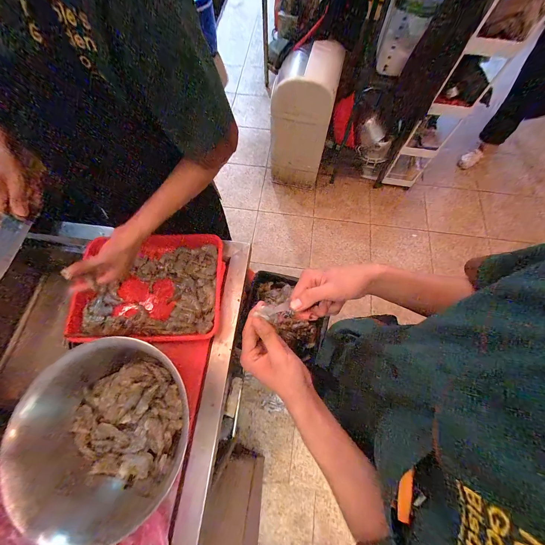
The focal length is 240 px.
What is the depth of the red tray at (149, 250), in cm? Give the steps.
Opposite edges: (70, 289), (222, 288)
Actual size: about 38.7 cm
Size in pixels = sqrt((222 - 70)^2 + (289 - 288)^2) = 152 px
Depth = focal length * actual size / size in pixels = 240 * 38.7 / 152 = 61.1 cm
